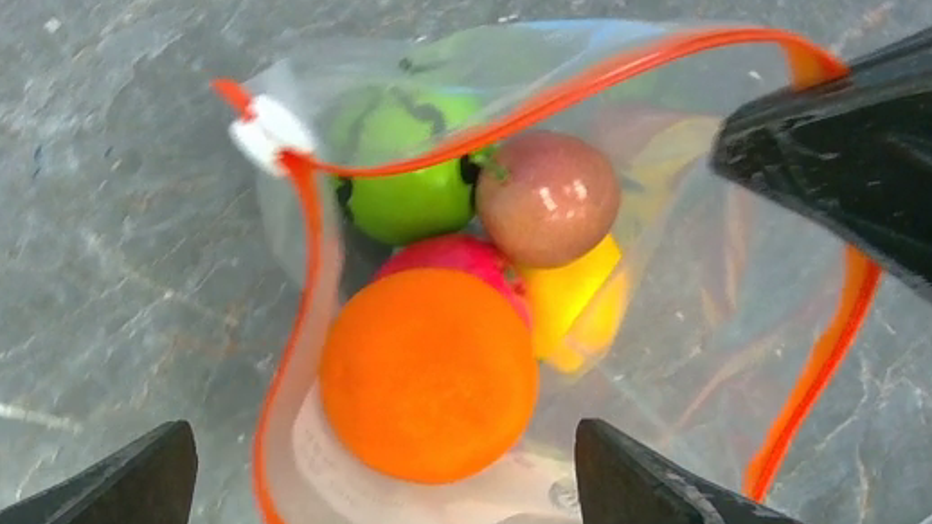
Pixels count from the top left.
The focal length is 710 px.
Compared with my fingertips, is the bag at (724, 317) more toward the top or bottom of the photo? top
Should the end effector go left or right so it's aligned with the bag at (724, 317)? right
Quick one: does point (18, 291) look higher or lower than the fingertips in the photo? higher
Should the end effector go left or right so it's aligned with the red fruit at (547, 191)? right
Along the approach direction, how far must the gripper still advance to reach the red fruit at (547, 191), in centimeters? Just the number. 15.0
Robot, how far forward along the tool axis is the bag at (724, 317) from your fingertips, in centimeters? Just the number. 21.2
